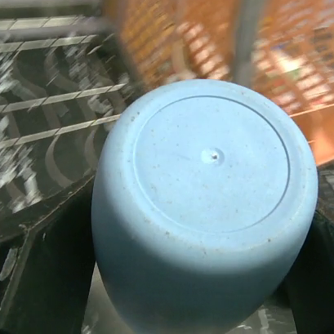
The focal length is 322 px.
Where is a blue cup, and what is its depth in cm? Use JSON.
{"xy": [206, 187], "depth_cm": 8.0}
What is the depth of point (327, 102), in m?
0.49
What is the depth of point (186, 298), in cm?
7.9
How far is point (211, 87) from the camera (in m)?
0.10
